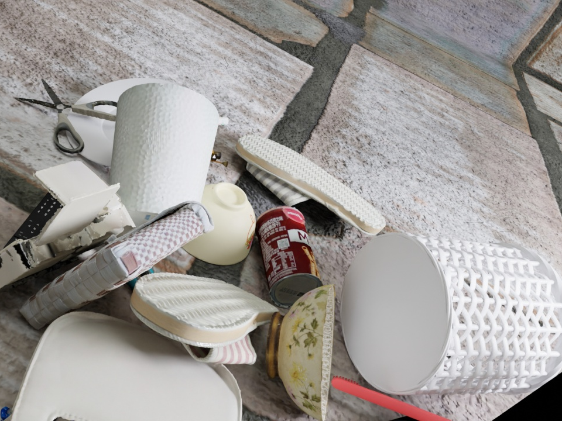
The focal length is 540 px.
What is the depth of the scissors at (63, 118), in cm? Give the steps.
Edge pixels: (31, 98), (78, 154)
Physical span across the view: about 10.7 cm
Span in pixels = sqrt((78 - 31)^2 + (154 - 98)^2) = 73 px
Distance from the camera = focal length * physical span / span in pixels = 540 * 10.7 / 73 = 79.2 cm
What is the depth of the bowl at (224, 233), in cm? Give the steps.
Edge pixels: (237, 185), (209, 263)
Physical span across the view: about 11.1 cm
Span in pixels = sqrt((237 - 209)^2 + (263 - 185)^2) = 83 px
Distance from the camera = focal length * physical span / span in pixels = 540 * 11.1 / 83 = 72.2 cm
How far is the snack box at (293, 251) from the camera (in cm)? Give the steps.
Edge pixels: (269, 209), (294, 302)
Physical span across the view: about 12.8 cm
Span in pixels = sqrt((294 - 269)^2 + (302 - 209)^2) = 96 px
Distance from the camera = focal length * physical span / span in pixels = 540 * 12.8 / 96 = 72.0 cm
